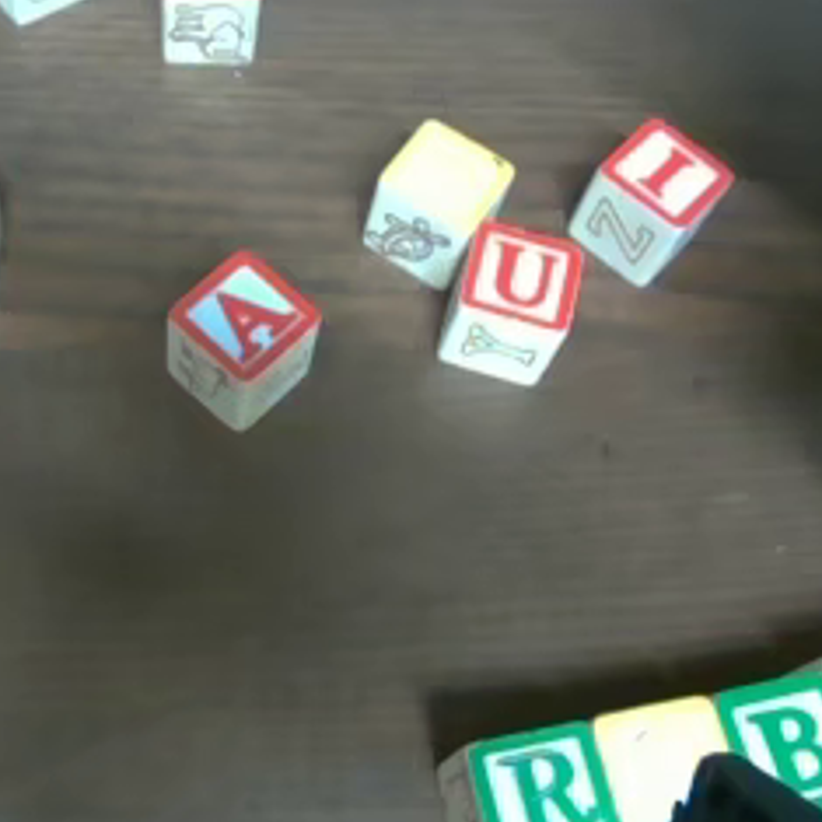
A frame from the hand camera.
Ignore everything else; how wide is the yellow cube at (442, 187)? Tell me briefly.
For the yellow cube at (442, 187), the width is 3.0 cm.

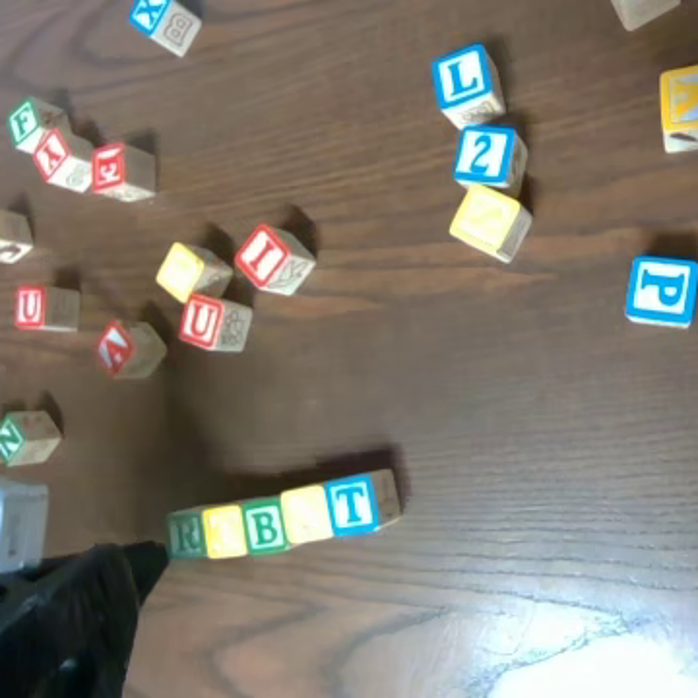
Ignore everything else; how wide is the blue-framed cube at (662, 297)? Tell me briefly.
For the blue-framed cube at (662, 297), the width is 3.0 cm.

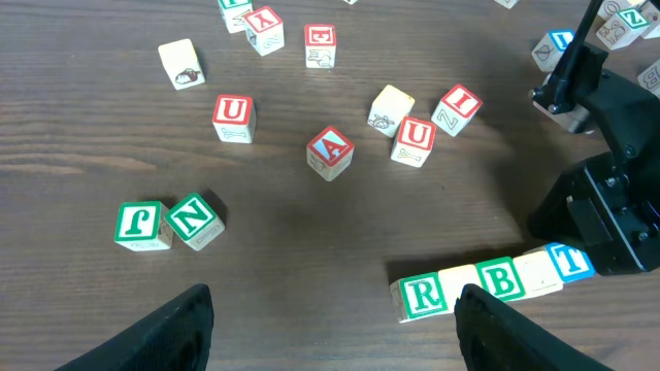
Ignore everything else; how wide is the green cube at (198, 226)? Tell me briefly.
For the green cube at (198, 226), the width is 2.9 cm.

